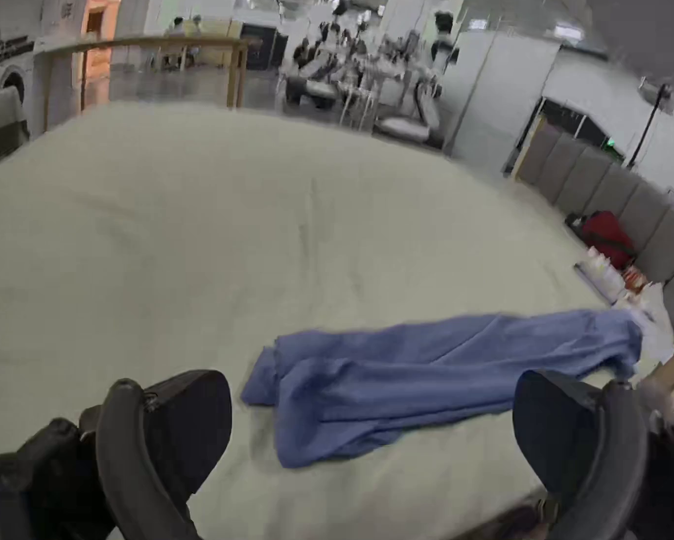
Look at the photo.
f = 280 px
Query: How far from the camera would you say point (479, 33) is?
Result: Approximately 240.8 centimetres.
